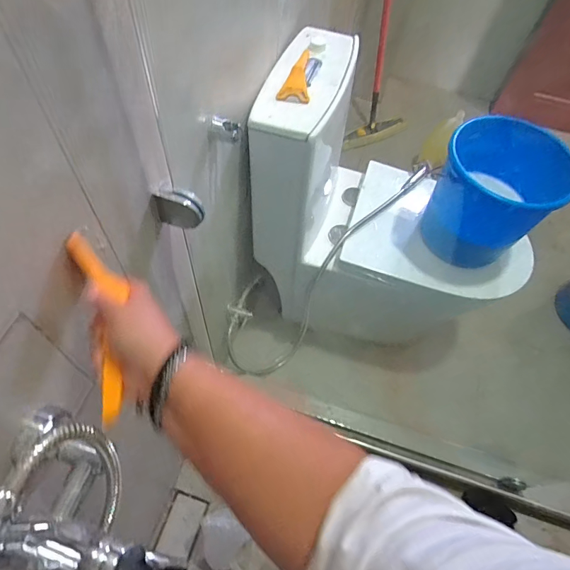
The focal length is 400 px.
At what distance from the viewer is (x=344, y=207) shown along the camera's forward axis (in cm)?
106.4

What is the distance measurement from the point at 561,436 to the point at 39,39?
134.7 centimetres

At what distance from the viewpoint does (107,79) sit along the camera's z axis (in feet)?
1.140

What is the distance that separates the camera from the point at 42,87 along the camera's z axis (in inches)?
11.15

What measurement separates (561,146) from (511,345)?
793mm

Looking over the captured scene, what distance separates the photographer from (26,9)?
0.253m

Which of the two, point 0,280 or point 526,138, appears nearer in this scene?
point 0,280

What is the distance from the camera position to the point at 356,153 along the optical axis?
5.864 ft

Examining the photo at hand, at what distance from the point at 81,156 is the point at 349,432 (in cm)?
93.7

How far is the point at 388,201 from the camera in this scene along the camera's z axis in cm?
101.3

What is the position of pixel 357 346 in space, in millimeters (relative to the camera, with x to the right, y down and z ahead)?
(230, 194, 1271)

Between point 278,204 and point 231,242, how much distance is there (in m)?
0.142

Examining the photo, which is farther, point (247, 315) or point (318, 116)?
point (247, 315)

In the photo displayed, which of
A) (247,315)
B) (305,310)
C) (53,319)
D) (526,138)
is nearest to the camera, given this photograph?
(53,319)

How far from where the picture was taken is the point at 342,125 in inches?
37.96

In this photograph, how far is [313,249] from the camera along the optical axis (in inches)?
41.99

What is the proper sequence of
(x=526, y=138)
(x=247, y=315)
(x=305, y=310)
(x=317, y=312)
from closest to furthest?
(x=526, y=138) < (x=247, y=315) < (x=305, y=310) < (x=317, y=312)

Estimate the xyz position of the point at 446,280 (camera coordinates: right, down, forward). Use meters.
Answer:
(0.370, -0.011, 0.916)

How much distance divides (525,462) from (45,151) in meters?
1.328

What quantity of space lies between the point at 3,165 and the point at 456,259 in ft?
2.858

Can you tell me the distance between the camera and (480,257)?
0.880 meters

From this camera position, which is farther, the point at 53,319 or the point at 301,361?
the point at 301,361

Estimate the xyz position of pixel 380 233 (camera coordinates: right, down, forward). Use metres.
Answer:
(0.236, -0.128, 0.987)
